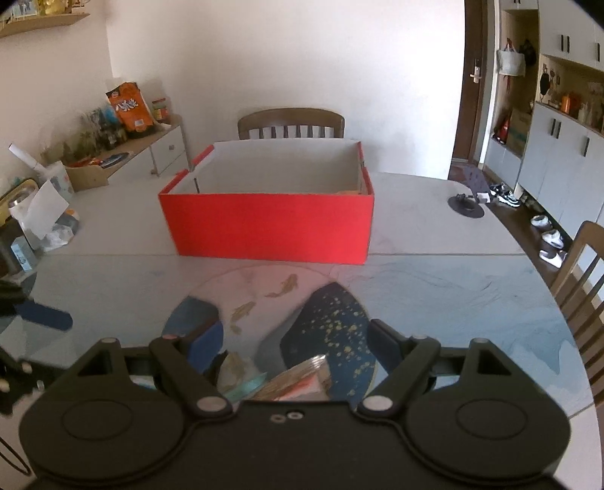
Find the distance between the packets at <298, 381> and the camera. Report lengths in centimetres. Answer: Maybe 22.0 cm.
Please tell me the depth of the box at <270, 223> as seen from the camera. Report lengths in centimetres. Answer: Roughly 33.8 cm.
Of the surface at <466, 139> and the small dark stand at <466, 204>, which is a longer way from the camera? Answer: It would be the surface at <466, 139>.
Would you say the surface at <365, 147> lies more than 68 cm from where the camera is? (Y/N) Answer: Y
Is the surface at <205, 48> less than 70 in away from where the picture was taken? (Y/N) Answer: Y
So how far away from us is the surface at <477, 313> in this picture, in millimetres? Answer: 292 mm, roughly.
